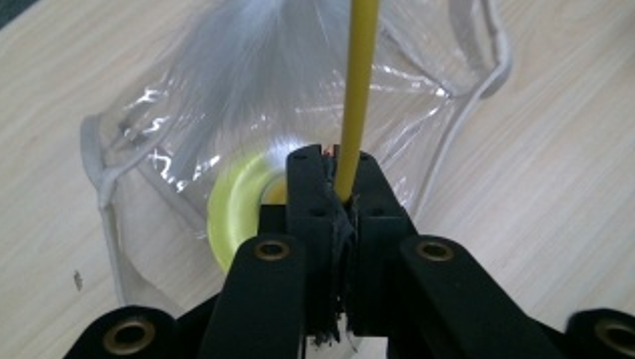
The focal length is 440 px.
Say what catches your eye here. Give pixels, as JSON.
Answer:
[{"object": "rod", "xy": [362, 49]}, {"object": "feather", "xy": [266, 61]}]

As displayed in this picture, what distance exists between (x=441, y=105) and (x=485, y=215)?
0.103 m

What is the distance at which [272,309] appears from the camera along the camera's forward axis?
0.061 metres

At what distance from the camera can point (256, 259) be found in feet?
0.240

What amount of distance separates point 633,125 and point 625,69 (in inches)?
2.13

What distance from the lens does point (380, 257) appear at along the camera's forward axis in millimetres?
86

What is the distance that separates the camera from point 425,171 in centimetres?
38.7

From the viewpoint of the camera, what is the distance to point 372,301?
8.6 cm

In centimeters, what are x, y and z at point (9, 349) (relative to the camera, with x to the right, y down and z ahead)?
(-24.5, 13.6, 33.4)

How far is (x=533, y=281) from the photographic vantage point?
383 mm

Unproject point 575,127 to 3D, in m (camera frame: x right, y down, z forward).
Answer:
(0.232, -0.048, 0.405)

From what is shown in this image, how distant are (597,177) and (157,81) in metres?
0.399

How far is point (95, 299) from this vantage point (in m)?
0.345

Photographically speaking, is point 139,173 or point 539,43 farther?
point 539,43

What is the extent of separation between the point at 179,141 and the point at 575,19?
385 millimetres

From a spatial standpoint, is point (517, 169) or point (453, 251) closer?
point (453, 251)

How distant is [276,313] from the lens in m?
0.060

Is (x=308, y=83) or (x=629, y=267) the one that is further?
(x=629, y=267)
